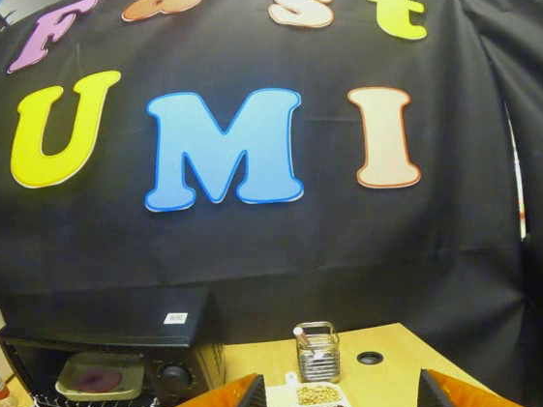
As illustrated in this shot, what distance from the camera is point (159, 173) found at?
0.640 metres

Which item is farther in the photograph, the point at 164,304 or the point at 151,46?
the point at 151,46

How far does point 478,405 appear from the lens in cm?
7.0

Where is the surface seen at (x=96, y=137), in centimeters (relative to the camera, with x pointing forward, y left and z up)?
(63.7, 42.2, 19.0)

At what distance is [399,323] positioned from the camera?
668mm

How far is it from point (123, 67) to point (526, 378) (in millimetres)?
1481

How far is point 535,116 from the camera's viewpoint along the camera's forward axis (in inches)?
22.87

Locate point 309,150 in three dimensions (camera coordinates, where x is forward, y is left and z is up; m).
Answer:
(0.670, -0.079, 0.134)

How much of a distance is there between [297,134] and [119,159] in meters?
0.405

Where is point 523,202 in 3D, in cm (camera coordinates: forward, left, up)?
(64.5, -68.0, 3.3)

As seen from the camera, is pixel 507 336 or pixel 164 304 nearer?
pixel 164 304

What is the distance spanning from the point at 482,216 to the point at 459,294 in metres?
0.247

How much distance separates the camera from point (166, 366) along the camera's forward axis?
0.296m

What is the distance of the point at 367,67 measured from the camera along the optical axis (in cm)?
70.6

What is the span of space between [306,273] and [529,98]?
827mm

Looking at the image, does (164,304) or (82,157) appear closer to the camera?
(164,304)

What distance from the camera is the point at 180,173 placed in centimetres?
64.3

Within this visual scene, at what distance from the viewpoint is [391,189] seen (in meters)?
0.681

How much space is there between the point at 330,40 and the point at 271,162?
424mm

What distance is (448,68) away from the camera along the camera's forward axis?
730 mm

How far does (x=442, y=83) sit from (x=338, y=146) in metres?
0.408
